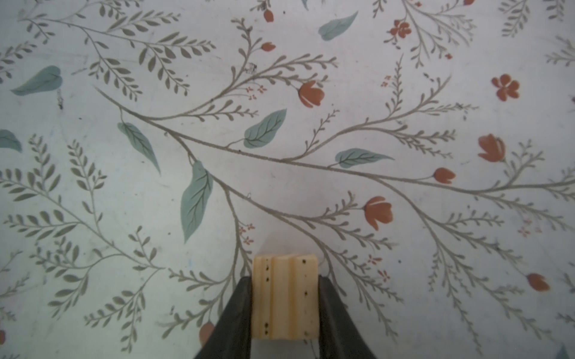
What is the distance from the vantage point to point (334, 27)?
134 millimetres

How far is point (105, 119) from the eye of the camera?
123 mm

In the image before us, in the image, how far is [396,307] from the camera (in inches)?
3.82

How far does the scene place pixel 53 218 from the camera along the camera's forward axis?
11.0 cm

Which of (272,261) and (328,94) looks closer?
(272,261)

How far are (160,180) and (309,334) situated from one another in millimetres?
104

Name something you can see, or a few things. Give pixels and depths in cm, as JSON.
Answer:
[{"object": "plain wood cube", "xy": [284, 301], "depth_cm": 8.6}]

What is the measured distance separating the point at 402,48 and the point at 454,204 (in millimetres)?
95

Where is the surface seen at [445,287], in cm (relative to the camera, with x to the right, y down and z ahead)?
(7.8, 5.2, 9.8)

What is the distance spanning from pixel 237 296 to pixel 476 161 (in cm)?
13.9

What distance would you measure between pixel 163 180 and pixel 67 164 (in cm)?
5.9

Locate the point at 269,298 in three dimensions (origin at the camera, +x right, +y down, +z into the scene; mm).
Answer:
(-7, 50, 86)

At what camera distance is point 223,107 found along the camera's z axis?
123 millimetres

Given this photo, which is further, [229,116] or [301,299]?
[229,116]

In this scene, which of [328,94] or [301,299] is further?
[328,94]

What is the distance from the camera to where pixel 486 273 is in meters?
0.099

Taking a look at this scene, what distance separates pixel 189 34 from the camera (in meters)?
0.135

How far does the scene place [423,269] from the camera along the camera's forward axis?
10.0 cm
